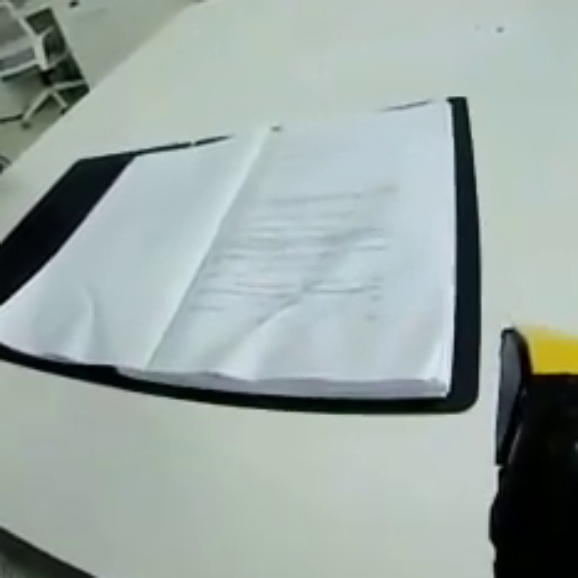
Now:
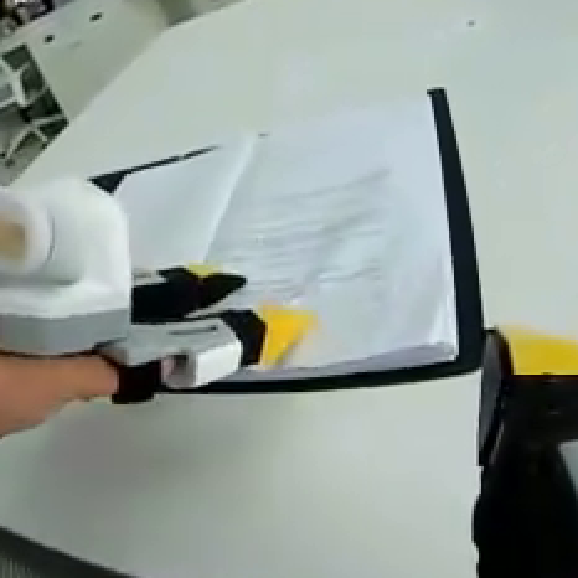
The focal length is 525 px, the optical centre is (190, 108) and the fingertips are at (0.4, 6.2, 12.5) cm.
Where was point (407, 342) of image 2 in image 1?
[400, 372]
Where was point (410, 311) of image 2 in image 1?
[406, 338]
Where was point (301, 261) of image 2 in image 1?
[301, 268]
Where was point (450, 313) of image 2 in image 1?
[446, 346]
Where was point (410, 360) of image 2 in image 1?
[401, 392]
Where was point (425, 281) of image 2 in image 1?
[424, 308]
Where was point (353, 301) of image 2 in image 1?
[349, 318]
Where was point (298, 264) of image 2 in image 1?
[298, 270]
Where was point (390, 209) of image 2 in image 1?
[396, 225]
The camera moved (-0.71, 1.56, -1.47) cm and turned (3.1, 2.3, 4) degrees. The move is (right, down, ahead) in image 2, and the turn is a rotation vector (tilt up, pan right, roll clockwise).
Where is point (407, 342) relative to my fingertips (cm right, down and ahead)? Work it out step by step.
Match in image 1: (400, 372)
Lens distortion: too large to triangulate
Estimated depth ≈ 24.0 cm
Right of the camera ≈ 11.5 cm
Down from the camera ≈ 12.3 cm
From the fingertips = (right, down, depth) − fingertips = (11.5, 12.3, 24.0) − (0.4, 6.2, 12.5) = (11.1, 6.1, 11.5) cm
Would the fingertips close on that exact spot? no
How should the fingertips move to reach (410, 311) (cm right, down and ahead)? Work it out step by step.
Match in image 1: (406, 338)
Lens distortion: too large to triangulate
Estimated depth ≈ 25.8 cm
Right of the camera ≈ 12.2 cm
Down from the camera ≈ 11.3 cm
From the fingertips = (right, down, depth) − fingertips = (12.2, 11.3, 25.8) − (0.4, 6.2, 12.5) = (11.8, 5.1, 13.3) cm
Would the fingertips close on that exact spot? no
